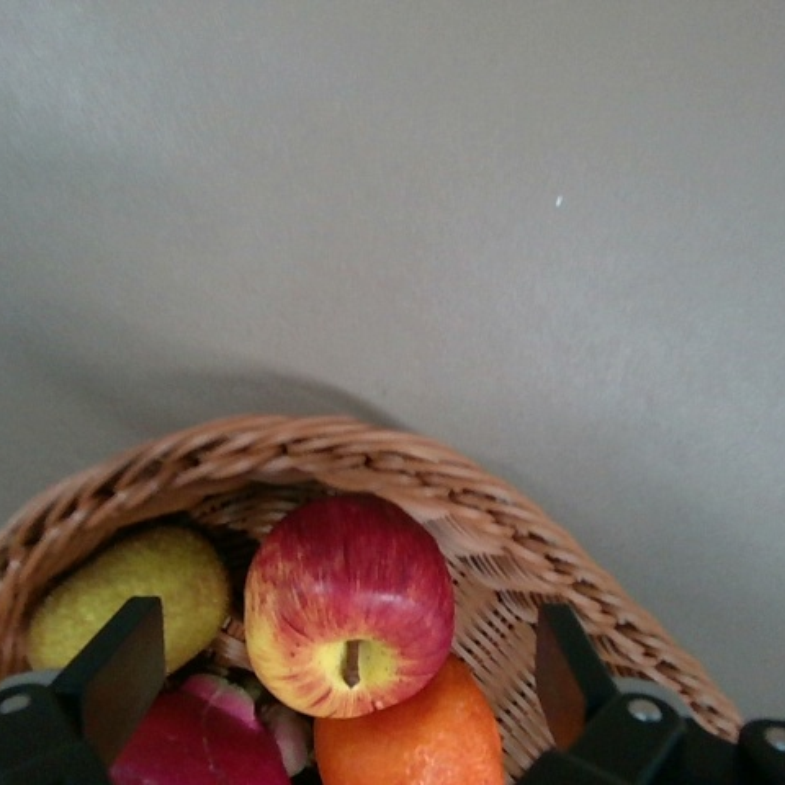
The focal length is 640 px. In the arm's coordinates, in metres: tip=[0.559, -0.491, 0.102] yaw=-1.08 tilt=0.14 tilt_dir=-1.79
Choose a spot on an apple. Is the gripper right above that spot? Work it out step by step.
Apple: at (347, 587)
Where the gripper would land: (347, 594)
Gap right in the image ≈ 0.000 m
Gap up in the image ≈ 0.001 m
Image right, in the arm's axes = (cos(yaw), sin(yaw)) = (cos(-1.08), sin(-1.08)) = (0.471, -0.882)
Image up, in the arm's axes = (-sin(yaw), cos(yaw)) = (0.882, 0.471)
Move = gap right · image right + gap up · image up = 0.000 · (0.471, -0.882) + 0.001 · (0.882, 0.471) = (0.001, 0.000) m
Target = tip + move = (0.559, -0.491) + (0.001, 0.000) = (0.560, -0.491) m
Distance to move = √(0.001² + 0.000²) = 0.001 m
Lined up (within 0.02 m)? 0.001 < 0.02, so yes
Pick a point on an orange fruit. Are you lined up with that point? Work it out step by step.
Orange fruit: at (439, 736)
Where the gripper would land: (347, 594)
Gap right in the image ≈ 0.028 m
Gap up in the image ≈ -0.052 m
Image right, in the arm's axes = (cos(yaw), sin(yaw)) = (cos(-1.08), sin(-1.08)) = (0.471, -0.882)
Image up, in the arm's axes = (-sin(yaw), cos(yaw)) = (0.882, 0.471)
Move = gap right · image right + gap up · image up = 0.028 · (0.471, -0.882) + (-0.052) · (0.882, 0.471) = (-0.033, -0.049) m
Target = tip + move = (0.559, -0.491) + (-0.033, -0.049) = (0.526, -0.540) m
Distance to move = √((-0.033)² + (-0.049)²) = 0.059 m
Lined up (within 0.02 m)? 0.059 ≥ 0.02, so no
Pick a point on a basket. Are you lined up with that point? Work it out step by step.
Basket: at (234, 473)
Where the gripper would land: (347, 594)
Gap right in the image ≈ -0.032 m
Gap up in the image ≈ 0.035 m
Image right, in the arm's axes = (cos(yaw), sin(yaw)) = (cos(-1.08), sin(-1.08)) = (0.471, -0.882)
Image up, in the arm's axes = (-sin(yaw), cos(yaw)) = (0.882, 0.471)
Move = gap right · image right + gap up · image up = -0.032 · (0.471, -0.882) + 0.035 · (0.882, 0.471) = (0.016, 0.045) m
Target = tip + move = (0.559, -0.491) + (0.016, 0.045) = (0.575, -0.446) m
Distance to move = √(0.016² + 0.045²) = 0.048 m
Lined up (within 0.02 m)? 0.048 ≥ 0.02, so no
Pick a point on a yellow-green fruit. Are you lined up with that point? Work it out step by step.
Yellow-green fruit: at (169, 563)
Where the gripper would land: (347, 594)
Gap right in the image ≈ -0.056 m
Gap up in the image ≈ 0.003 m
Image right, in the arm's axes = (cos(yaw), sin(yaw)) = (cos(-1.08), sin(-1.08)) = (0.471, -0.882)
Image up, in the arm's axes = (-sin(yaw), cos(yaw)) = (0.882, 0.471)
Move = gap right · image right + gap up · image up = -0.056 · (0.471, -0.882) + 0.003 · (0.882, 0.471) = (-0.024, 0.051) m
Target = tip + move = (0.559, -0.491) + (-0.024, 0.051) = (0.535, -0.440) m
Distance to move = √((-0.024)² + 0.051²) = 0.056 m
Lined up (within 0.02 m)? 0.056 ≥ 0.02, so no
